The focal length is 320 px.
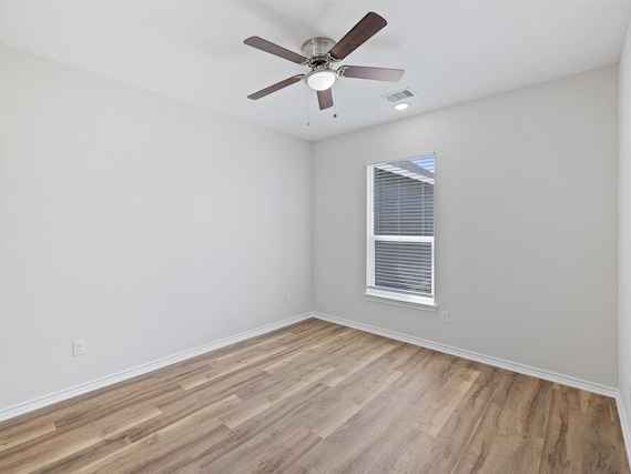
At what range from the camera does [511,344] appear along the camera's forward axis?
3.10m

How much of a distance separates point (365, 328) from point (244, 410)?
2.17 meters

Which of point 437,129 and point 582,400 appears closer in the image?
point 582,400

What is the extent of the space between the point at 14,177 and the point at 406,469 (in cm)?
320

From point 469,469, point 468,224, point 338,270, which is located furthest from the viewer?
point 338,270

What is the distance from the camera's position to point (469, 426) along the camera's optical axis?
7.30 ft

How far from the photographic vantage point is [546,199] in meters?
2.91

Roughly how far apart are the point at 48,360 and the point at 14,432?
48cm

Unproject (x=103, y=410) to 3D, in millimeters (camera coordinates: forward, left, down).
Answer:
(2301, 1569, 1279)

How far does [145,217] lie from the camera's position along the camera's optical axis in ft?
9.54

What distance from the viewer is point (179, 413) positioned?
2292mm

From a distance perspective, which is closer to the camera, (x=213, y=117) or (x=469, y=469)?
(x=469, y=469)

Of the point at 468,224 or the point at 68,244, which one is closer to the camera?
the point at 68,244

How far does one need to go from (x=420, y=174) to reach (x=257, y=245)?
6.86ft

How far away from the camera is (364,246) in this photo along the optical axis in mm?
4215

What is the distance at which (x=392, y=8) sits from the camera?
192 centimetres

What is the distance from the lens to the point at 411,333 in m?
3.76

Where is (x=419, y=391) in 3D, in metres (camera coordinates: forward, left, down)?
(2.69, -0.85, 1.27)

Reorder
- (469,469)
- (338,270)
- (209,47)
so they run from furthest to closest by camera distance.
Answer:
(338,270) → (209,47) → (469,469)

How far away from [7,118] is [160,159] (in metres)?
1.09

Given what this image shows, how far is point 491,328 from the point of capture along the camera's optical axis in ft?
10.5

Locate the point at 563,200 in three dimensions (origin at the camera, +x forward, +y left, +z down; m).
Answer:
(2.83, -2.09, -0.31)

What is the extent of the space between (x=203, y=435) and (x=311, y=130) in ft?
11.4
